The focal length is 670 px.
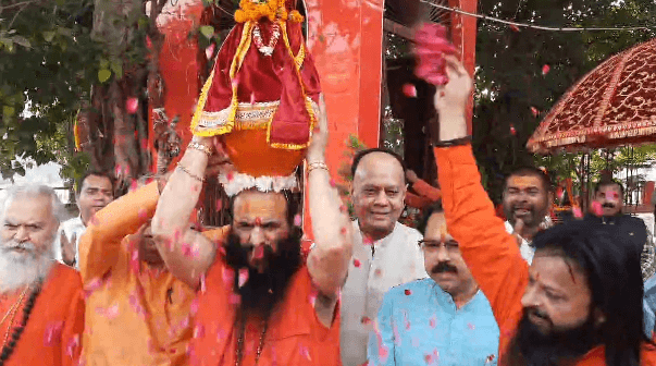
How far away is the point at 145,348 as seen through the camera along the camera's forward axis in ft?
8.62

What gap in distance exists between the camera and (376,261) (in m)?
3.07

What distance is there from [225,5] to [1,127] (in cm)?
255

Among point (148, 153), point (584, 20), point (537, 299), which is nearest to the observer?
point (537, 299)

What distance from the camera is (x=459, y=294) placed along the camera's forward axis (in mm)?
2525

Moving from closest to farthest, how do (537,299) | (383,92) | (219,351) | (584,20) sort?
(537,299)
(219,351)
(383,92)
(584,20)

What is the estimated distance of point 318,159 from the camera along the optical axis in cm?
240

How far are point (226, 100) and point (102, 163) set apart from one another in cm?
363

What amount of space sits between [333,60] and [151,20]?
1582 mm

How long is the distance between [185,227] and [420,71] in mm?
982

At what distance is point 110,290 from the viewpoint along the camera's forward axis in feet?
8.89

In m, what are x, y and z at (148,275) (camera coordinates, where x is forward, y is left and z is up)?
(2.76, 0.74, -0.38)

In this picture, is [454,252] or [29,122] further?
[29,122]

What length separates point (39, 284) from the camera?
274 cm

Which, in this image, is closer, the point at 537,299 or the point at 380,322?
the point at 537,299

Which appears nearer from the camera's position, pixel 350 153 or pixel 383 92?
pixel 350 153

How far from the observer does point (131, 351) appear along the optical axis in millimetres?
2621

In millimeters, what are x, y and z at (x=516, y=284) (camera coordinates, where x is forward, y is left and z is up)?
(1915, -534, -289)

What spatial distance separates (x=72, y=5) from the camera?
539cm

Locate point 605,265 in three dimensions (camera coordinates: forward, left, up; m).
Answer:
(1.70, -0.70, -0.21)

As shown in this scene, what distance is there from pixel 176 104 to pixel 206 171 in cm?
396

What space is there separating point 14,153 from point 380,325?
12.8ft

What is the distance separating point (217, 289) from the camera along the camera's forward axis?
2.39 m
